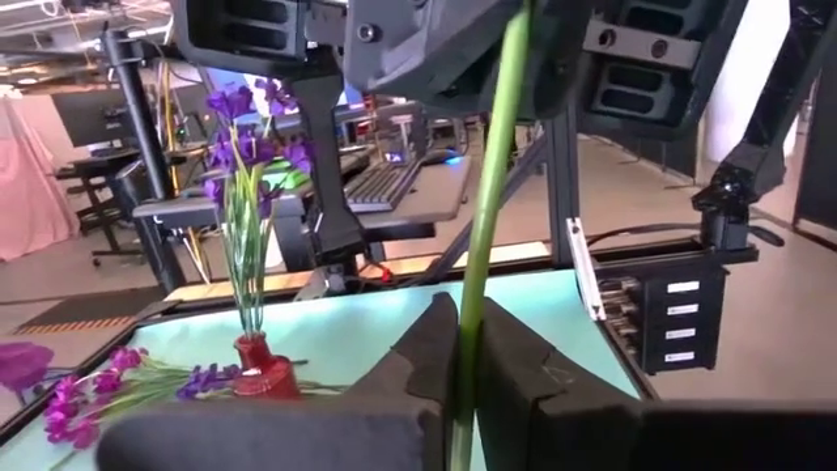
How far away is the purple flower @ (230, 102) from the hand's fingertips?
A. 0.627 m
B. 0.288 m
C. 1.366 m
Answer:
B
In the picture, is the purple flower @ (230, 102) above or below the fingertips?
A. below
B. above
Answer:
B
